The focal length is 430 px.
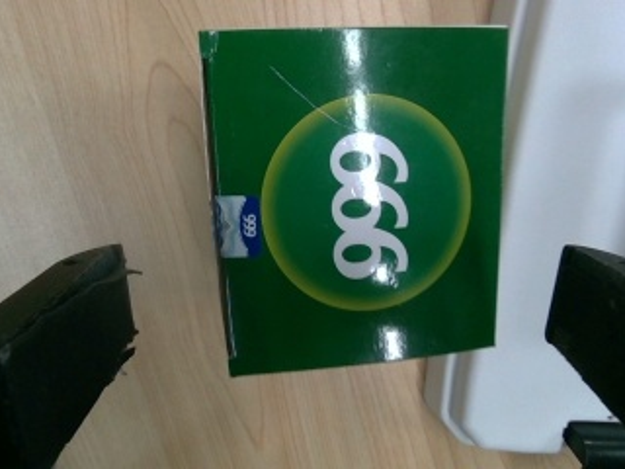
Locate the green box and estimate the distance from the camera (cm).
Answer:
(360, 196), 10.5 cm

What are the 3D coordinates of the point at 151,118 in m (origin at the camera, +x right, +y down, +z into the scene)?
(-0.063, -0.046, 0.165)

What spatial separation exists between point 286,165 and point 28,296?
0.191ft

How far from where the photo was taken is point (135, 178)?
0.552ft

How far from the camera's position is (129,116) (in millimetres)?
164

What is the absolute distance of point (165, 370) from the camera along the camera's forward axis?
0.185 metres

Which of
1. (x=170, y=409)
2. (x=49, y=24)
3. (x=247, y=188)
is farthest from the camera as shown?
(x=170, y=409)

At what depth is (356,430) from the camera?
8.10 inches

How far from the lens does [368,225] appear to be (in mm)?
107

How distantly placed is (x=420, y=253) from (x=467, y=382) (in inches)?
3.89

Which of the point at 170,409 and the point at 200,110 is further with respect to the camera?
the point at 170,409

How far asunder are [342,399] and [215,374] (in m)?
0.061

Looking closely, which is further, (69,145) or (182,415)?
(182,415)

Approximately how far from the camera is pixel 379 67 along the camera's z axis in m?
0.099

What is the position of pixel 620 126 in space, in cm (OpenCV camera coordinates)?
(11.9, -4.2, 16.5)

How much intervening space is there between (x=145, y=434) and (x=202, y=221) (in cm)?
10.1

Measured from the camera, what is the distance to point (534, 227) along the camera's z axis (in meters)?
0.168

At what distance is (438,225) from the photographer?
0.110 metres
